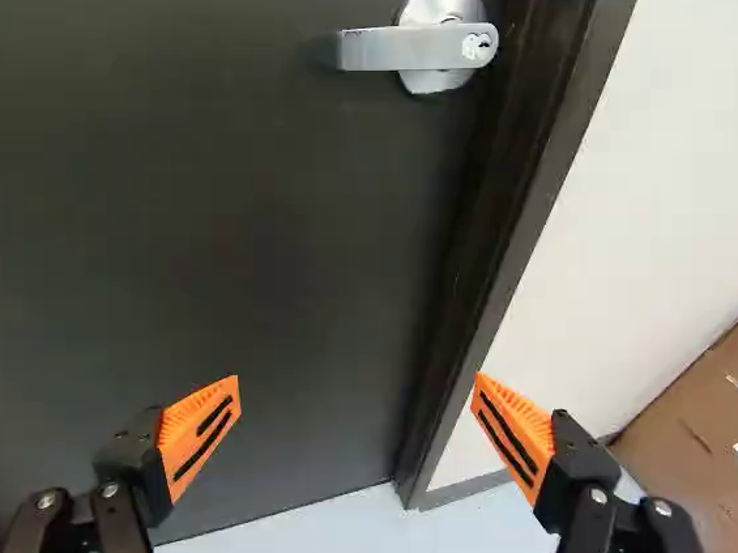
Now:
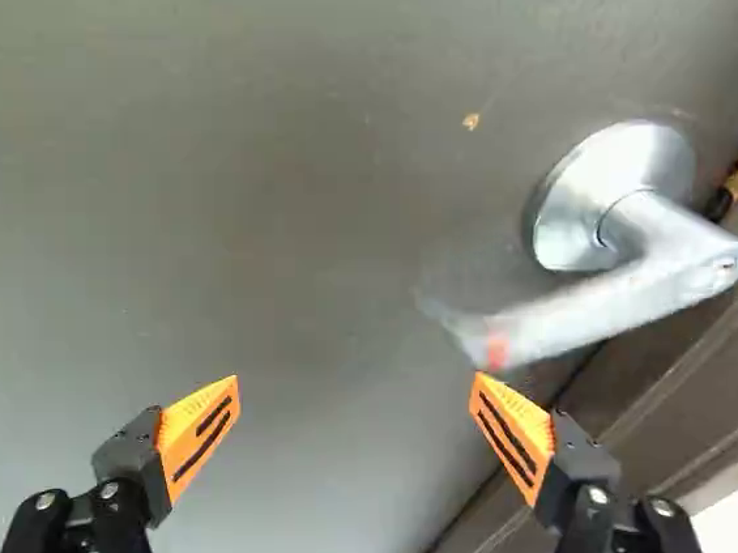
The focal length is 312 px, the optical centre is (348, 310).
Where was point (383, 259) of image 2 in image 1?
[305, 93]
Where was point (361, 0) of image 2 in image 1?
out of view
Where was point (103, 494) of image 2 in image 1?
on the gripper
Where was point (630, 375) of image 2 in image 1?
[482, 161]
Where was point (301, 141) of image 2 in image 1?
[238, 11]
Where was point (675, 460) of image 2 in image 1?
[512, 199]
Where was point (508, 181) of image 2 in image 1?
[366, 24]
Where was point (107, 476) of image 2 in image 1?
on the gripper
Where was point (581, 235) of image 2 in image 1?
[420, 58]
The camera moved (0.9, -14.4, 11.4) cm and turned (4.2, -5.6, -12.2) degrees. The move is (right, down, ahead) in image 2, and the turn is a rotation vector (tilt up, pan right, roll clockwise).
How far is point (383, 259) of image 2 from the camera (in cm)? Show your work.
In image 1: (305, 93)
Lens distortion: small
Corrected for the turn = (305, 93) rotated by (-4.2, 5.6, 12.2) degrees = (379, 125)
Shift in y = 125 - 259 = -134 px
Pixels from centre = 125 - 310 = -185 px
Depth = (focal length * move down - pixels from centre * move ahead) / shift = (312 * (-14.4) - (-185) * 11.4) / (-134) = (-4492.8 - (-2109)) / (-134) = -2383.8 / (-134) = 17.8 cm
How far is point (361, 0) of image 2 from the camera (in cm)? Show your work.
In image 1: out of view, so can't triangulate
Depth ≈ 11.2 cm
